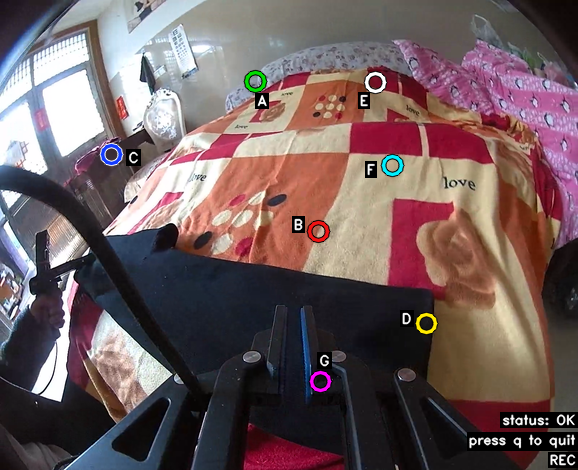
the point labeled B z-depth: 252 millimeters
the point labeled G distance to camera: 67 millimeters
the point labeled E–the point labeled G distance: 971 millimeters
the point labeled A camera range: 937 millimeters
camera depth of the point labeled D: 129 millimeters
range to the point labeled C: 1178 millimeters
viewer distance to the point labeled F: 299 millimeters
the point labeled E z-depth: 629 millimeters
